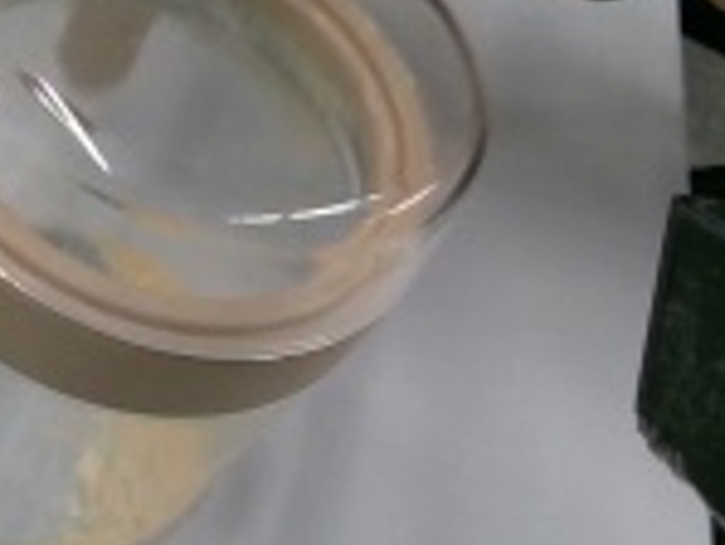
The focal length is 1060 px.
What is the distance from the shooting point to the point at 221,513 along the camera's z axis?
8.40 inches

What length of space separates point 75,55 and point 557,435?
16.8cm

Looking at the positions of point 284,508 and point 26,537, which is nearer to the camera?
point 26,537

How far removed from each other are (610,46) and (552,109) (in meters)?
0.048

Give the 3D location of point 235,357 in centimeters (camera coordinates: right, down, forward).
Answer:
(-1.6, 1.1, 13.3)

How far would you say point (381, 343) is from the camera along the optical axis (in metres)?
0.258

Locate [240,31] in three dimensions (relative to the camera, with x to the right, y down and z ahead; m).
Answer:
(-0.018, -0.035, 0.152)

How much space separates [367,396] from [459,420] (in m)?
0.024

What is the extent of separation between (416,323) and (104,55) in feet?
0.460

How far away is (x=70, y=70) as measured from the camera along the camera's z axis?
0.137 meters

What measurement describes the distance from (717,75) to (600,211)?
1328 millimetres

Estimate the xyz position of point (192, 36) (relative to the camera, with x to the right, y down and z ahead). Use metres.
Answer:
(-0.024, -0.034, 0.149)

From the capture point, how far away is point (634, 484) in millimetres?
270

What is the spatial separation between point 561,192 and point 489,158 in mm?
23

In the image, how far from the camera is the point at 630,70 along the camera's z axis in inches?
14.53

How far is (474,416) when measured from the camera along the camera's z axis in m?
0.259

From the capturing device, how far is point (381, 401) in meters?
0.248

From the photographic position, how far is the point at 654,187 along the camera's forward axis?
33.9cm

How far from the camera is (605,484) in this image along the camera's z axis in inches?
10.46
